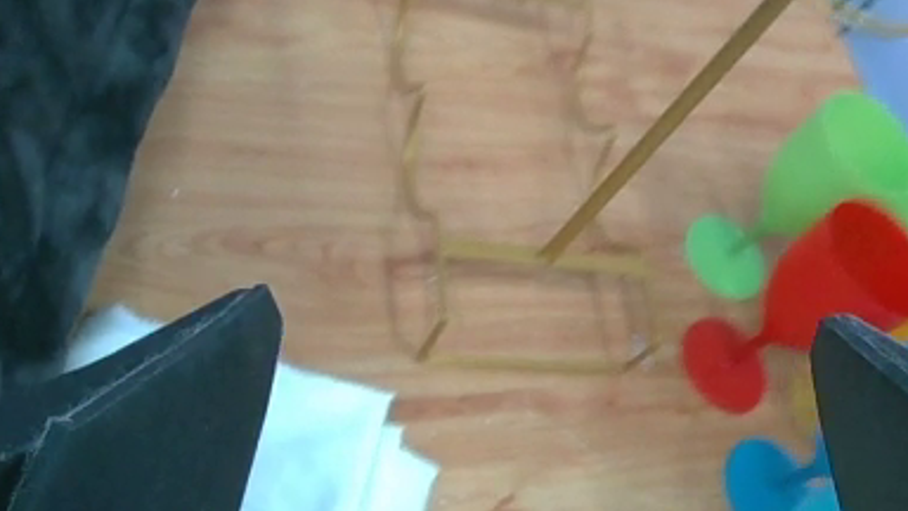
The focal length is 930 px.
Prompt: Find: distance between gripper tips and the white cloth at <334, 500>. Use cm. Format: JSON
Response: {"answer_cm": 36.6}

